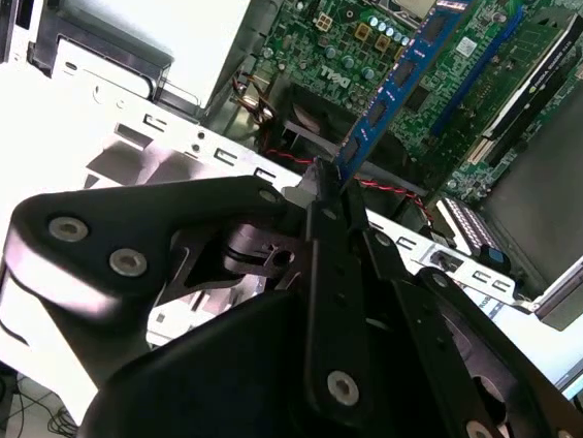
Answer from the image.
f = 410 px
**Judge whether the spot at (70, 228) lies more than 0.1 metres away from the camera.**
no

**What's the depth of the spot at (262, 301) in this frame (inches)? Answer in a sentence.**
The depth of the spot at (262, 301) is 3 inches.

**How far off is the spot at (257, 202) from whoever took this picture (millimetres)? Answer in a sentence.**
The spot at (257, 202) appears at a camera distance of 107 millimetres.

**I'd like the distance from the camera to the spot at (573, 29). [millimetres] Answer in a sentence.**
Measured from the camera, the spot at (573, 29) is 250 millimetres away.

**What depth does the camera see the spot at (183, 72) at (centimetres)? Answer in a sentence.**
Relative to the camera, the spot at (183, 72) sits at a depth of 20 centimetres.

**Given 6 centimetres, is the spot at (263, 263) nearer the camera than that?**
no

